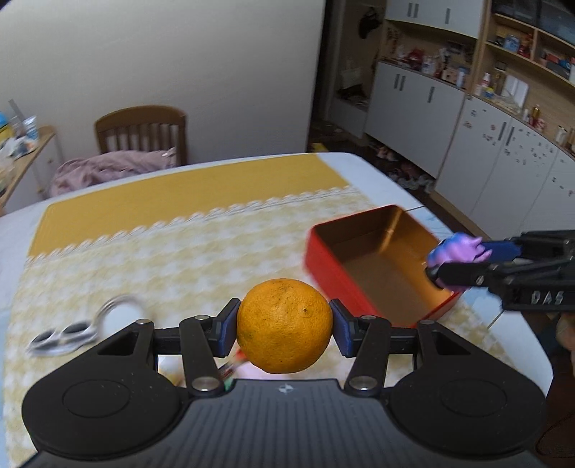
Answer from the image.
Of the spot at x=496, y=201 and the spot at x=346, y=22, the shallower in depth is the spot at x=496, y=201.
Between the spot at x=496, y=201 and the spot at x=106, y=117, the distance is 2.39 m.
By my estimate, the spot at x=366, y=56 is 2.49 m from the camera.
For the spot at x=369, y=312 versus the spot at x=398, y=152, the deeper object is the spot at x=398, y=152.
The range from the camera to the spot at x=203, y=94 is 1.06 m.
